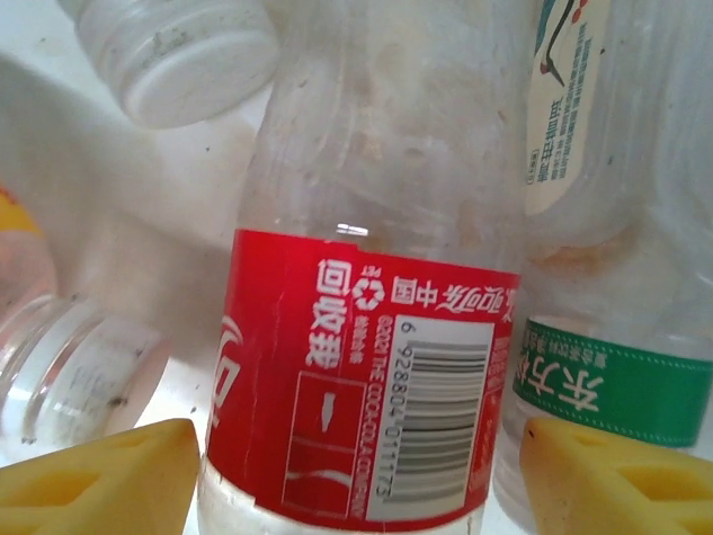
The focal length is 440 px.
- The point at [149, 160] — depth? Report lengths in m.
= 0.127
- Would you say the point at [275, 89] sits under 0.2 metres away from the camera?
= Yes
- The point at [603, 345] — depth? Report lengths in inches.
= 3.5
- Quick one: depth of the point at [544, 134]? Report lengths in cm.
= 13.4
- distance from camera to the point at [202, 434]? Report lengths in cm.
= 13.1
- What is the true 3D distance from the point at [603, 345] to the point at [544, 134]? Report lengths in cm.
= 7.2
